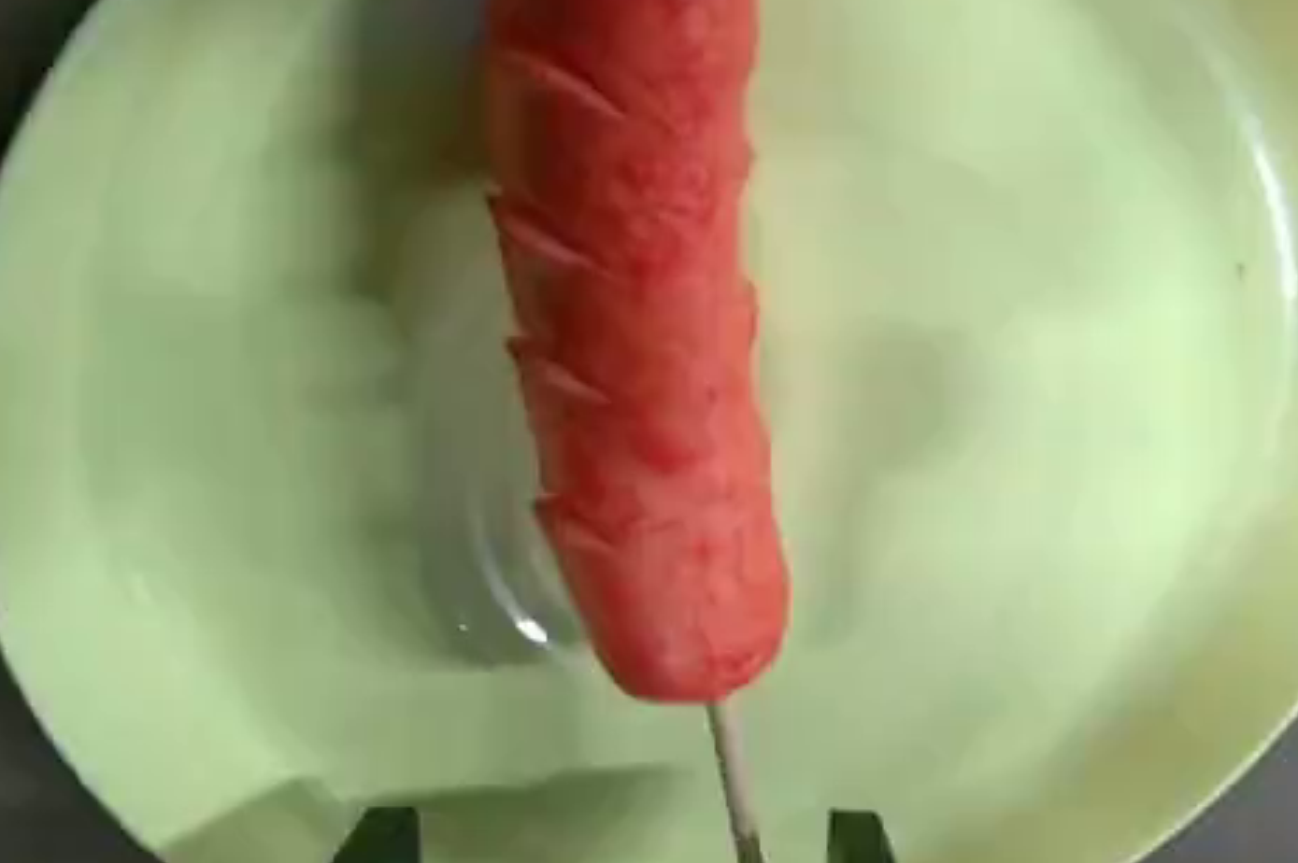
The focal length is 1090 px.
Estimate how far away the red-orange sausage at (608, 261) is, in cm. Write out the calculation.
Physical size ~ 2.4 cm
Opposite edges: (507, 266), (739, 255)
Size in pixels = sqrt((739 - 507)**2 + (266 - 255)**2) = 232 px
Distance from the camera = focal length * physical size / size in pixels = 1090 * 2.4 / 232 = 11.3 cm
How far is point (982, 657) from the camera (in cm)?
17.5
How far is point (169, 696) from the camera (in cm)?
15.0
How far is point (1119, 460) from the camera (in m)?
0.160
